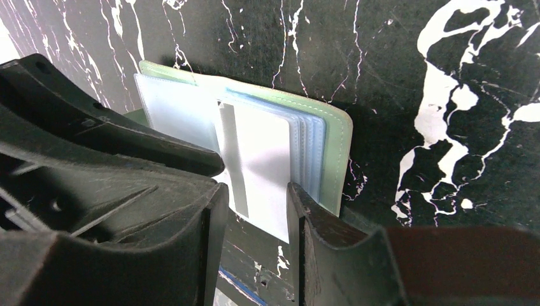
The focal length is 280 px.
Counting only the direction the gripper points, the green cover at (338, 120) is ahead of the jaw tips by 0.8 cm.
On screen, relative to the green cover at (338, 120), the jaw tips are lower.
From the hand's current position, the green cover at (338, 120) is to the right.
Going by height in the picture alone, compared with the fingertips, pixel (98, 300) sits lower.
